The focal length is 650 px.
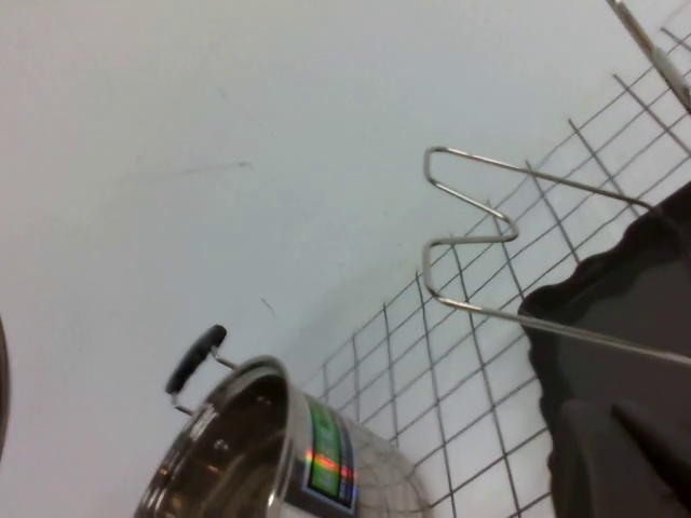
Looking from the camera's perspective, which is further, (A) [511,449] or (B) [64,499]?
(B) [64,499]

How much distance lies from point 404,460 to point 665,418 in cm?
17.8

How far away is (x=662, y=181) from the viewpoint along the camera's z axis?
0.441 m

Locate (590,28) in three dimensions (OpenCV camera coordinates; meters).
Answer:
(0.193, -0.192, 0.518)

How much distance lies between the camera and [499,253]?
1.792 ft

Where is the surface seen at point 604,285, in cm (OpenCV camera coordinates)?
(16.6, 0.8, 42.1)

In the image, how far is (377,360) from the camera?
1.981 ft

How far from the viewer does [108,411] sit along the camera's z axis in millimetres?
709

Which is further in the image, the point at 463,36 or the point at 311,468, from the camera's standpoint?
the point at 463,36

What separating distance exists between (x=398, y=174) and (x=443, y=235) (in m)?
0.080

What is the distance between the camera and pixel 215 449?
0.523 metres

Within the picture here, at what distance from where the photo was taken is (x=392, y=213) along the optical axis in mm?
597

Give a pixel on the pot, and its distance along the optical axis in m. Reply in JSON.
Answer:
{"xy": [260, 454], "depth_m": 0.523}

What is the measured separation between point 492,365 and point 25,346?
0.456 metres

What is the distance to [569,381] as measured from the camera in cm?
40.7

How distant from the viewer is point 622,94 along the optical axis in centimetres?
53.2

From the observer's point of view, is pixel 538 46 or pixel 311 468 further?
pixel 538 46

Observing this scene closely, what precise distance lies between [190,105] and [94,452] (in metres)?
0.433
